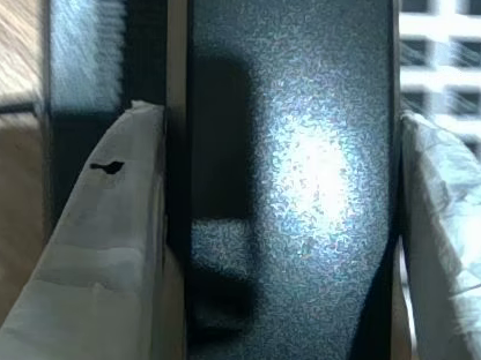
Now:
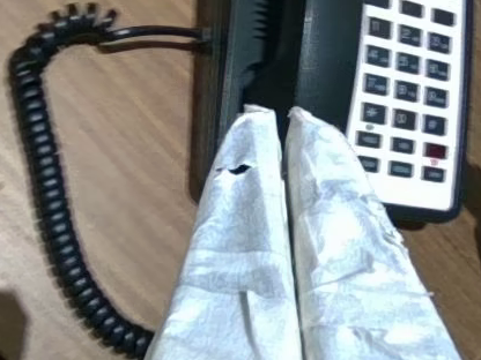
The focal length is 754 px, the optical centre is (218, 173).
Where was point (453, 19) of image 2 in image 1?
out of view
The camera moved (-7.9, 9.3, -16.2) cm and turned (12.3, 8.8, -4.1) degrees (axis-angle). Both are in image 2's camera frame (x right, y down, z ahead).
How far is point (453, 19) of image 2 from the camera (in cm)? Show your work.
Same point in image 1: out of view, so can't triangulate
Depth by eye ≈ 43.0 cm
